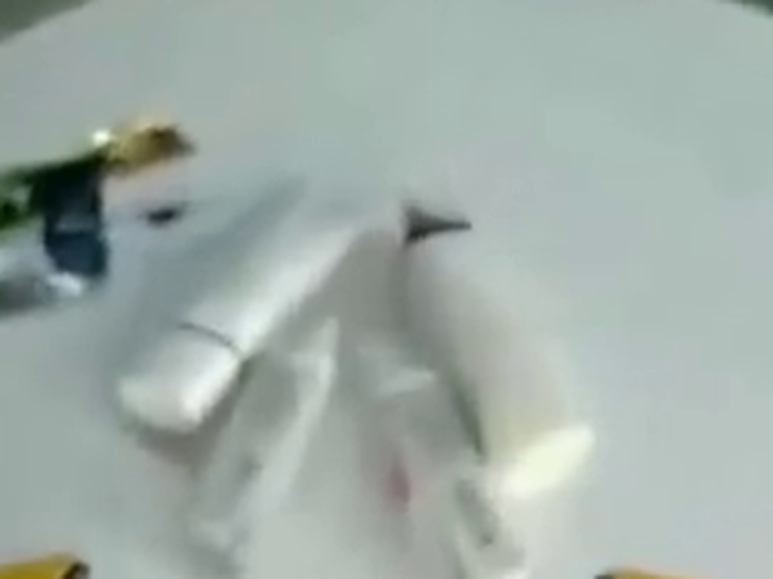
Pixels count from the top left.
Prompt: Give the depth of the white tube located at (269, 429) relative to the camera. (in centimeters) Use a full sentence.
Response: Measured from the camera, the white tube located at (269, 429) is 23.0 centimeters away.

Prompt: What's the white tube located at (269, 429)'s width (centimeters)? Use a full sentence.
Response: Edge to edge, the white tube located at (269, 429) spans 3.2 centimeters.

